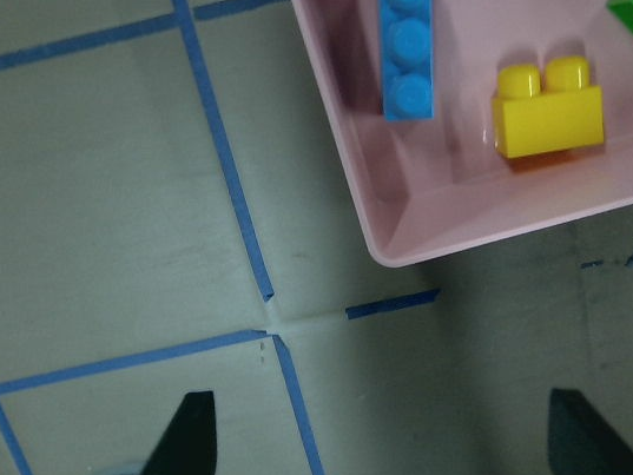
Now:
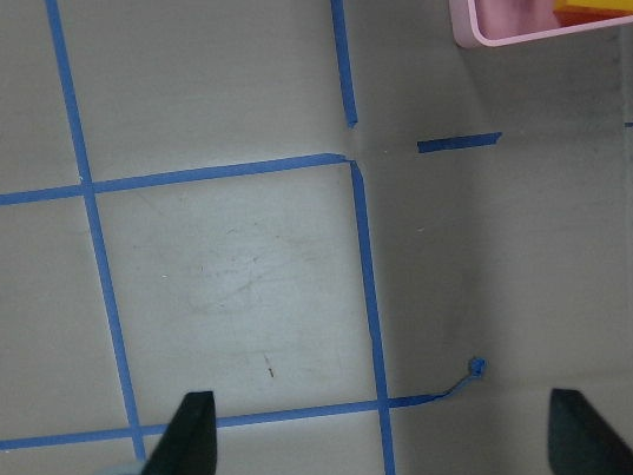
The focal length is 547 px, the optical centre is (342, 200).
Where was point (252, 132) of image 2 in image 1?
[157, 317]
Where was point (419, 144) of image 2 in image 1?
[347, 310]
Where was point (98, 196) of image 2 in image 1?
[1, 397]
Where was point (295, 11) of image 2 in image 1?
[183, 184]
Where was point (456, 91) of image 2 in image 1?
hidden
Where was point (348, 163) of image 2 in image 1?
[270, 337]
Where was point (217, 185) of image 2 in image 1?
[128, 375]
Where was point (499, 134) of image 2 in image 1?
[437, 291]
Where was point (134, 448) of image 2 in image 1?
out of view
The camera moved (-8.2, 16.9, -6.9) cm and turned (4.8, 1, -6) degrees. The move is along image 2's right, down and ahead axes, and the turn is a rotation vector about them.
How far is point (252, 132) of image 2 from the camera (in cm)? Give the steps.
Same point in image 1: (157, 317)
Lens distortion: small
With the camera's turn undone = (157, 317) rotated by (-4.8, -1, 6) degrees = (128, 345)
Shift in y = 345 − 132 = 213 px
Pixels from centre = 345 − 200 = 145 px
Depth = (focal length × move down − pixels from centre × move ahead) / shift = (547 × 16.9 − 145 × (-6.9)) / 213 = (9244.3 − (-1000.5)) / 213 = 10244.8 / 213 = 48.1 cm
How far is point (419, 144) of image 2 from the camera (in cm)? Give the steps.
Same point in image 1: (347, 310)
Lens distortion: small
With the camera's turn undone = (347, 310) rotated by (-4.8, -1, 6) degrees = (323, 358)
Shift in y = 358 − 144 = 214 px
Pixels from centre = 358 − 200 = 158 px
Depth = (focal length × move down − pixels from centre × move ahead) / shift = (547 × 16.9 − 158 × (-6.9)) / 214 = (9244.3 − (-1090.2)) / 214 = 10334.5 / 214 = 48.3 cm
